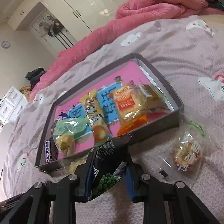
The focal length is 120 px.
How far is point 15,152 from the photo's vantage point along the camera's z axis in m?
0.364

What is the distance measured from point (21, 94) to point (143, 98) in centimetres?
184.1

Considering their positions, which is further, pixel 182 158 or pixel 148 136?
pixel 148 136

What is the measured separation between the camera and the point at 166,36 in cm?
27.9

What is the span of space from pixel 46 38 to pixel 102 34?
3.057m

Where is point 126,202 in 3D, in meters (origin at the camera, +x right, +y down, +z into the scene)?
(0.018, 0.106, 0.106)

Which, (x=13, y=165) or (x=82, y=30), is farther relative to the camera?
(x=82, y=30)

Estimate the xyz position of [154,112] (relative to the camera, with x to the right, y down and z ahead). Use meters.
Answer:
(0.057, -0.001, 0.148)

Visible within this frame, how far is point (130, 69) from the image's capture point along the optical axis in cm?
27.2

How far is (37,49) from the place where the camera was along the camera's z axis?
228.8cm

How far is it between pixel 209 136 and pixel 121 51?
35.3cm

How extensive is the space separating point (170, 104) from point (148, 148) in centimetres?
7.3

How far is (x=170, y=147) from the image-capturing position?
4.87 inches

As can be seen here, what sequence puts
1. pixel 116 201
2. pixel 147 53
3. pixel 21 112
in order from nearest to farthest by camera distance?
pixel 116 201, pixel 147 53, pixel 21 112

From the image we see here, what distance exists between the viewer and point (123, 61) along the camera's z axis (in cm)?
29.2

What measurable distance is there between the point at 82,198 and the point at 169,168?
0.331ft

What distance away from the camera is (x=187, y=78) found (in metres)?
0.172

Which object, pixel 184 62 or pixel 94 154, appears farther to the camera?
pixel 184 62

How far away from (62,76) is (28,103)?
296 mm

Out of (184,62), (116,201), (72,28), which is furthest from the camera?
(72,28)

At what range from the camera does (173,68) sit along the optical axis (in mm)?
201

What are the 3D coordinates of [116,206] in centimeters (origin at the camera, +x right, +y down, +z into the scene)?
(0.6, 11.5, 10.7)

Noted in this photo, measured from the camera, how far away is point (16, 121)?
50.7 centimetres
